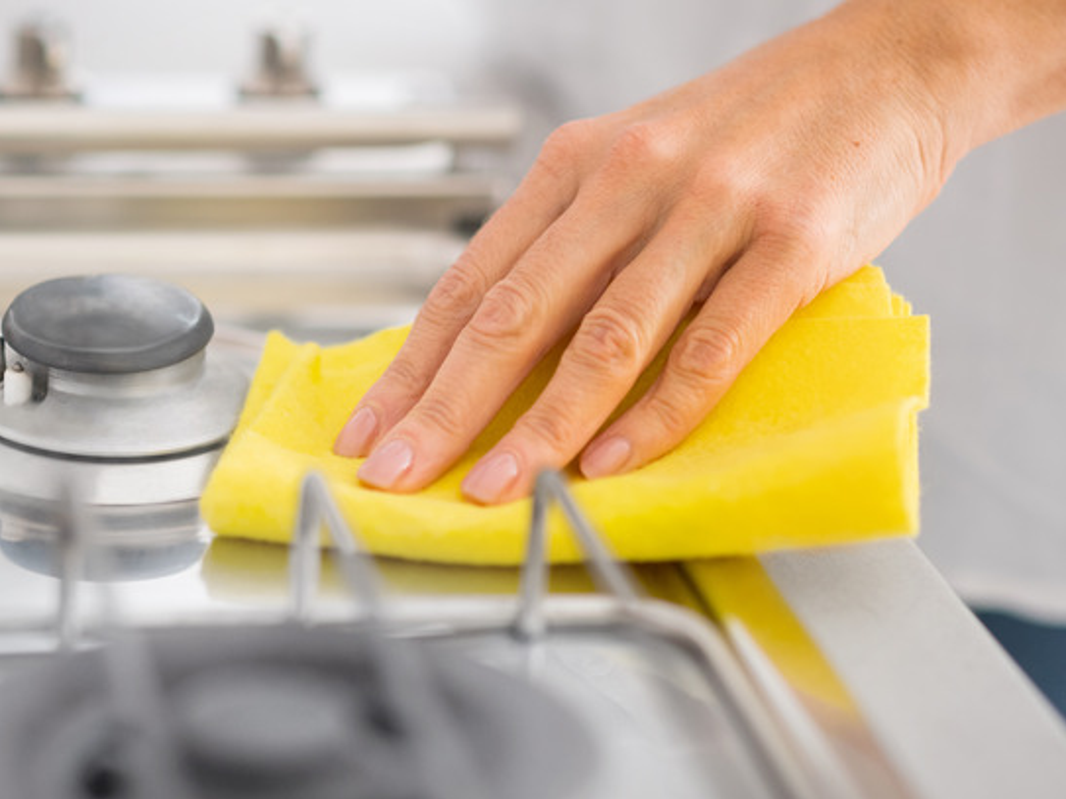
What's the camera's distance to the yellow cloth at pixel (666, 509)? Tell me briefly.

I'd estimate 54.9 cm.

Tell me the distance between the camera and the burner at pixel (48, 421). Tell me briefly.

I'd say 60.0 cm.

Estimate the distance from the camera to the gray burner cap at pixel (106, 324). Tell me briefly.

Estimated at 60.7 cm.

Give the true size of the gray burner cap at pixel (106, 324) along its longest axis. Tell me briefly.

About 5.7 cm, I think.

